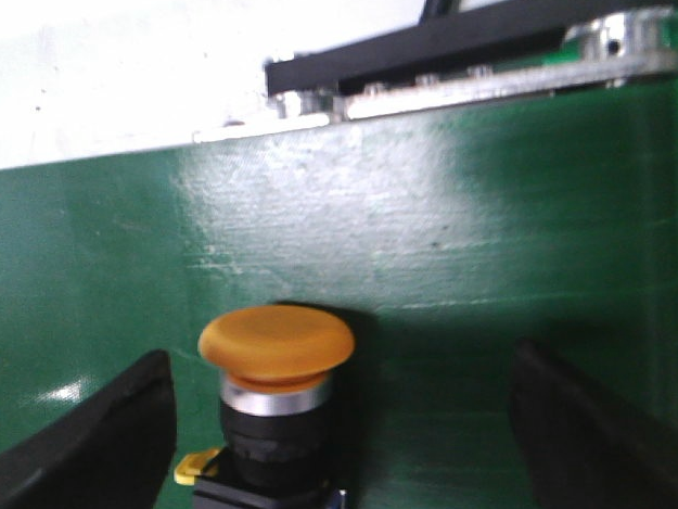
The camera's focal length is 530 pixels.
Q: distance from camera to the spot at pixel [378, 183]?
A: 14.4 centimetres
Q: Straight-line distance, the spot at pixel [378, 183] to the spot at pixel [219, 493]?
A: 8.9 centimetres
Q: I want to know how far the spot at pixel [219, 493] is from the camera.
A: 13.5 centimetres
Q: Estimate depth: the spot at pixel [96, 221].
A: 17.3 centimetres
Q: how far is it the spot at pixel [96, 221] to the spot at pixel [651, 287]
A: 16.0 centimetres
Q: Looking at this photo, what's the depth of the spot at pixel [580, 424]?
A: 8.7 centimetres
